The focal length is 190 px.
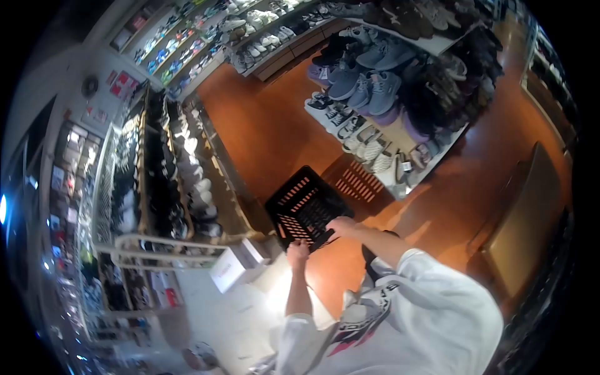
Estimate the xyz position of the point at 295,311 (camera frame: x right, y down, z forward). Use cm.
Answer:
(0.5, 33.5, 43.5)

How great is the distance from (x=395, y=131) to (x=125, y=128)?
1.839m

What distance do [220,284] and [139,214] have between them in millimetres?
786

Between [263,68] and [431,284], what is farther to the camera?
[263,68]

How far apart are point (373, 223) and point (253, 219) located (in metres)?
0.946

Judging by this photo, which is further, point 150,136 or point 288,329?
point 150,136

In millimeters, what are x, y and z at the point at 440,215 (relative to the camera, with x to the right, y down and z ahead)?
(1040, 209, 1056)

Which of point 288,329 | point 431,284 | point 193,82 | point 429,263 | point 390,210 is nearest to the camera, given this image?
point 431,284

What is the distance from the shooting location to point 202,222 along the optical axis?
3.810ft

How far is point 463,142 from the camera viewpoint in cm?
101.0

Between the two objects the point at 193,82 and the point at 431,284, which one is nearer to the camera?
the point at 431,284

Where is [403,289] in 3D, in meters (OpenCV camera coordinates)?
(0.214, 0.201, 0.290)

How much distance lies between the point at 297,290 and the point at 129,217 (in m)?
0.827

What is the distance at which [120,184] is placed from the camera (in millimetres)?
780

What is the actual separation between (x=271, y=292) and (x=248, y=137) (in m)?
1.439

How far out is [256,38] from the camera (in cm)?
156.8

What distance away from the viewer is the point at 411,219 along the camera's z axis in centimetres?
115.1

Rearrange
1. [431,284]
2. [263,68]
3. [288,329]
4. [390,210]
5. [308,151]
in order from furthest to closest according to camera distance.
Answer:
[263,68]
[308,151]
[390,210]
[288,329]
[431,284]

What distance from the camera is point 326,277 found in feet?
4.363

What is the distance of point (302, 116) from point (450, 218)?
1472 millimetres

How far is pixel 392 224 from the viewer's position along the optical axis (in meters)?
1.210

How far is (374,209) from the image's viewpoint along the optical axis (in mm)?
1300

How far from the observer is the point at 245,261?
126.4 cm
